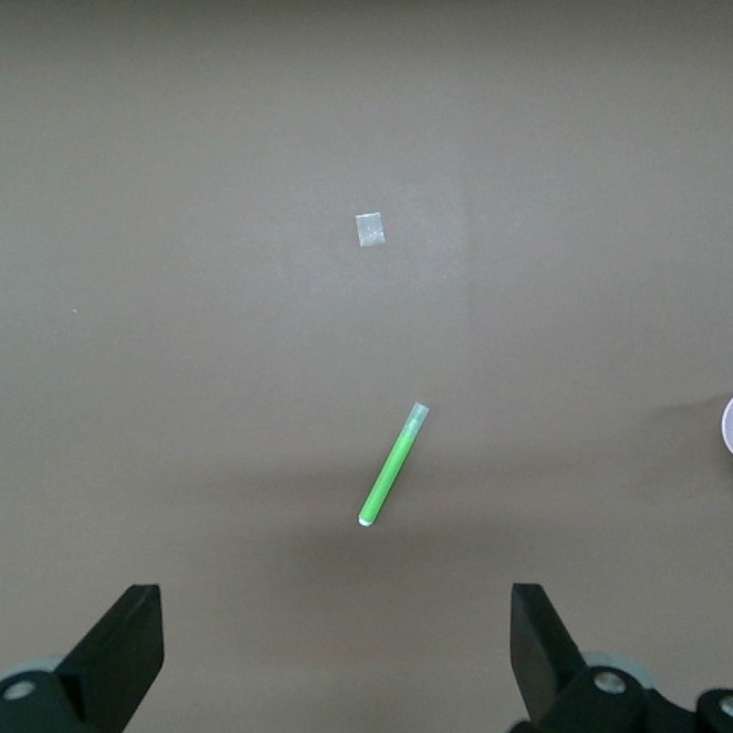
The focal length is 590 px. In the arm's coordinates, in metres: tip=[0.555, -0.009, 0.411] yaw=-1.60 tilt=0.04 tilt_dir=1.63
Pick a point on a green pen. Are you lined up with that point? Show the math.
Green pen: at (393, 464)
Spot straight below the gripper: (382, 397)
Error right in the picture ≈ 0.010 m
Error up in the picture ≈ -0.065 m
Picture right, in the arm's axes = (cos(yaw), sin(yaw)) = (cos(-1.60), sin(-1.60)) = (-0.029, -1.000)
Picture up, in the arm's axes = (-sin(yaw), cos(yaw)) = (1.000, -0.029)
Move = error right × picture right + error up × picture up = 0.010 × (-0.029, -1.000) + (-0.065) × (1.000, -0.029) = (-0.065, -0.008) m
New position = tip + move = (0.555, -0.009) + (-0.065, -0.008) = (0.490, -0.017) m
Length of the move = √((-0.065)² + (-0.008)²) = 0.065 m
Lined up (within 0.02 m)? 0.065 ≥ 0.02, so no
